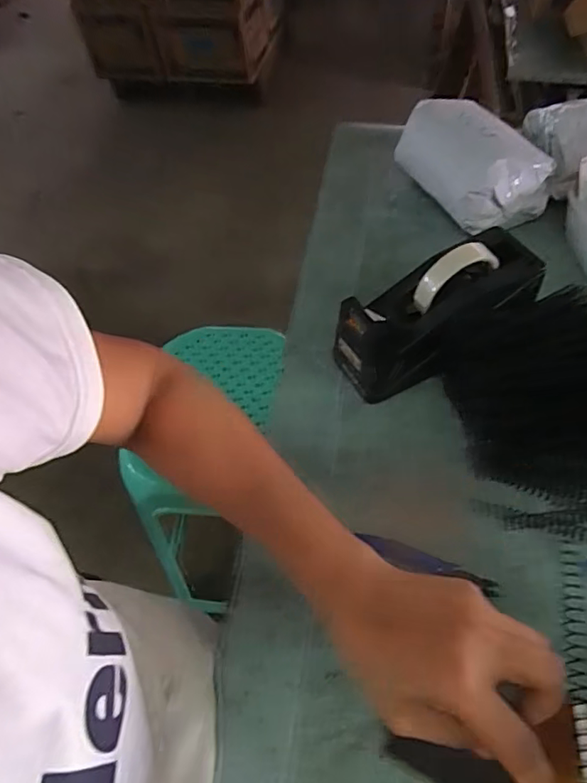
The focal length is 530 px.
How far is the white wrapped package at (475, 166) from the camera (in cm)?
69.8
